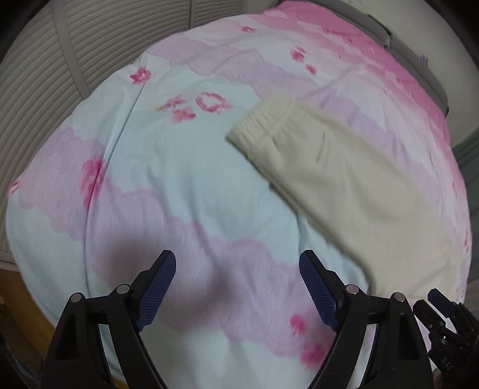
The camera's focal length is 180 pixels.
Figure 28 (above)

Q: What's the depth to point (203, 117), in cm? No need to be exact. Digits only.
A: 25
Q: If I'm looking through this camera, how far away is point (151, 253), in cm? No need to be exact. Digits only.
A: 19
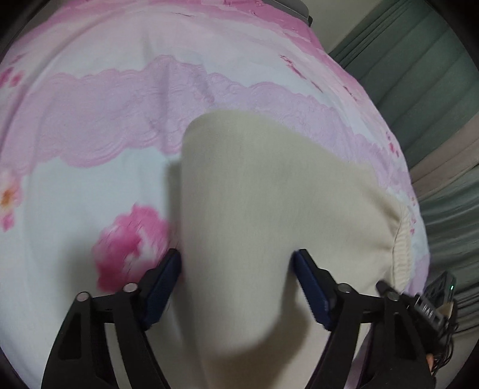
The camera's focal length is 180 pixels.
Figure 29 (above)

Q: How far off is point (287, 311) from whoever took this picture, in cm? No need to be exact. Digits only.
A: 10
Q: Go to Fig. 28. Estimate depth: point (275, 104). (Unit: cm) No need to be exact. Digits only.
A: 25
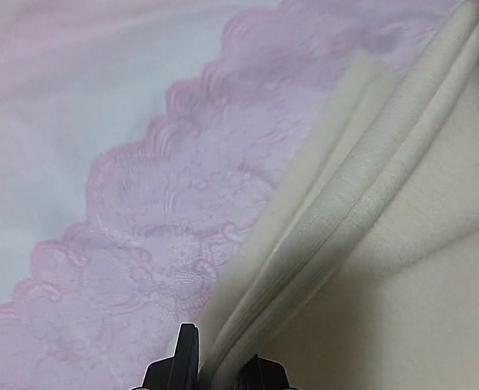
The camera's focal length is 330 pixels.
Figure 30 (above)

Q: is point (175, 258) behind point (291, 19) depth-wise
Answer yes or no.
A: no
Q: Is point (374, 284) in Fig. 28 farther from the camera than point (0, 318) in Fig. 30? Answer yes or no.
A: yes
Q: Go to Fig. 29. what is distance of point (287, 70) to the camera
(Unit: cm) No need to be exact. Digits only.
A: 25
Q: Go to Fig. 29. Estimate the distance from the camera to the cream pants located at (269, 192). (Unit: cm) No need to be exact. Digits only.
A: 11
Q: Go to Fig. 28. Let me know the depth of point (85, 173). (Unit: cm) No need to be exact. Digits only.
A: 17
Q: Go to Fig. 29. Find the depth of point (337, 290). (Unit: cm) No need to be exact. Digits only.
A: 7
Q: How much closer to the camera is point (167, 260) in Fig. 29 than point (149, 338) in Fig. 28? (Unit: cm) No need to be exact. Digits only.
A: 6
